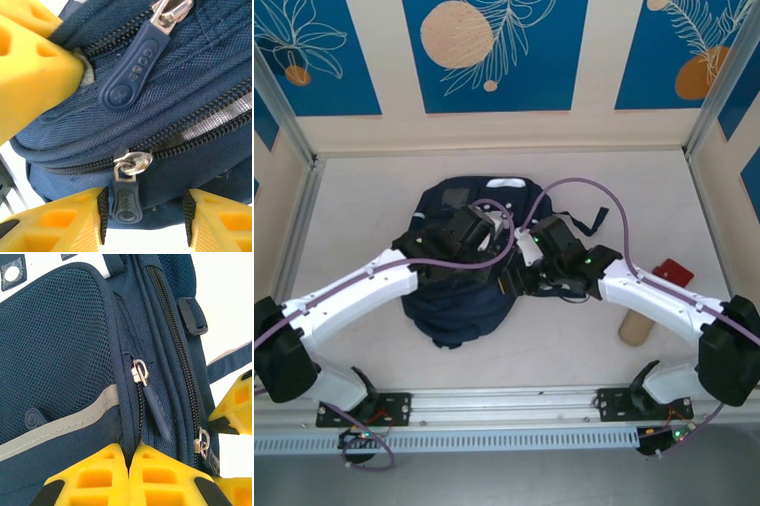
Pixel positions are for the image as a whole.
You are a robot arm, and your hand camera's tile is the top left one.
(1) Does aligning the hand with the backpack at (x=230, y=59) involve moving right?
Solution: Yes
